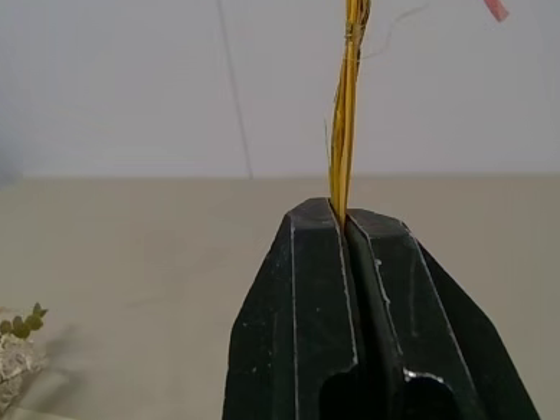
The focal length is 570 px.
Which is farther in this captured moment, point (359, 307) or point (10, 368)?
point (10, 368)

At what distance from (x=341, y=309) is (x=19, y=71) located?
86.1 centimetres

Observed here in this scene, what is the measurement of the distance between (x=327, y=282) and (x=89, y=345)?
15.52 inches

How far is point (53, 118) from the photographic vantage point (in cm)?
81.6

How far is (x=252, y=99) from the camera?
0.683m

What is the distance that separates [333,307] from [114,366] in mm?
365

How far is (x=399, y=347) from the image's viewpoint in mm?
62

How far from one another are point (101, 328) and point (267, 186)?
30.2 cm

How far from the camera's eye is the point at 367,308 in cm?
7.0

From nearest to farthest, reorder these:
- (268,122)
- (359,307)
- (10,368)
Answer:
(359,307) < (10,368) < (268,122)

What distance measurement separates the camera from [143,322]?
0.444 metres

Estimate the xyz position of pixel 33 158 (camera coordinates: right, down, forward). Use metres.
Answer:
(-0.371, -0.078, 0.859)

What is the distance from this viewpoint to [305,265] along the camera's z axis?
0.072 metres

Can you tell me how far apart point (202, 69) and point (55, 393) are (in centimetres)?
43.5

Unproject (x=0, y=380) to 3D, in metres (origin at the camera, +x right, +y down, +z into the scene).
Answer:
(-0.155, 0.094, 0.324)

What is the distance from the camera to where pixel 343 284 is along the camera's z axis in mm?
69

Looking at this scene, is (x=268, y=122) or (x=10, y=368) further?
(x=268, y=122)

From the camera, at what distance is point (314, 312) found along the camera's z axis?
2.57 inches

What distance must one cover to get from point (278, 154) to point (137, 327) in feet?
1.048

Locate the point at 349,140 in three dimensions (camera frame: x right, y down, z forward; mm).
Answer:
(11, -11, 89)

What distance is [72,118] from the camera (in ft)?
2.636

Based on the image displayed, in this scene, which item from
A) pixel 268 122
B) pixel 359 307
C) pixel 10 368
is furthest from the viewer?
pixel 268 122
